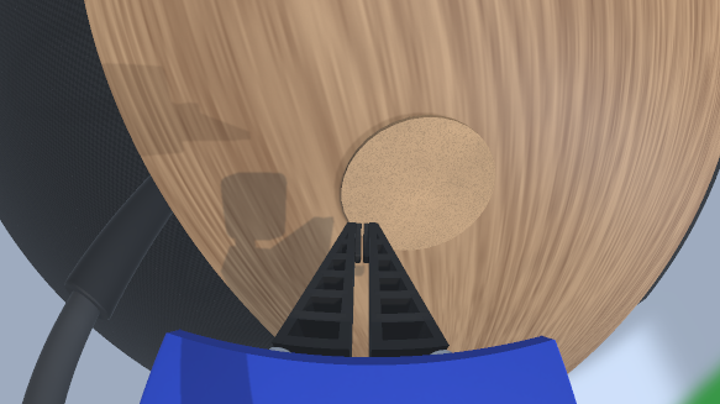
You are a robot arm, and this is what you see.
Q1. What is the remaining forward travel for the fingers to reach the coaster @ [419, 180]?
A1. In the pointing direction, the distance still to close between the jaws and the coaster @ [419, 180] is 5.7 cm.

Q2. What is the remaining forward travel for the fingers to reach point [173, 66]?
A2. In the pointing direction, the distance still to close between the jaws and point [173, 66] is 5.3 cm.

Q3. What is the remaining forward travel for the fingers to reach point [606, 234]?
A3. In the pointing direction, the distance still to close between the jaws and point [606, 234] is 7.6 cm.

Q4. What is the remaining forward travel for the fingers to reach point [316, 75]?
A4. In the pointing direction, the distance still to close between the jaws and point [316, 75] is 5.8 cm.

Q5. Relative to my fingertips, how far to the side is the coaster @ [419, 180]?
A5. With respect to the gripper tips, the lateral displacement of the coaster @ [419, 180] is 3.4 cm right.

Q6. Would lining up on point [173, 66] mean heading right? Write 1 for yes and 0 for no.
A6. 0

